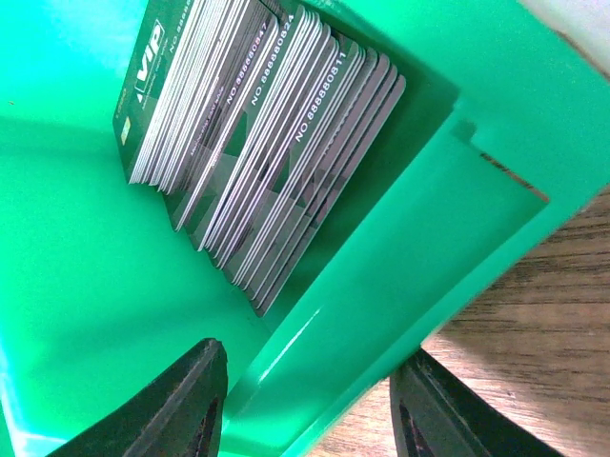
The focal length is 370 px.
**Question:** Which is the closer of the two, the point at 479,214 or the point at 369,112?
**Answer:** The point at 479,214, it seems.

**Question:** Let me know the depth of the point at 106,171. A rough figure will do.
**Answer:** Estimated at 16 cm.

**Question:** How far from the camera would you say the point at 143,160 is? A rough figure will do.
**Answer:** 15 cm from the camera.

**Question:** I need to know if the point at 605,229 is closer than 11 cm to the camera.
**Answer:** yes

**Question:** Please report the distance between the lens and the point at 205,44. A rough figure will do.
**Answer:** About 13 cm.

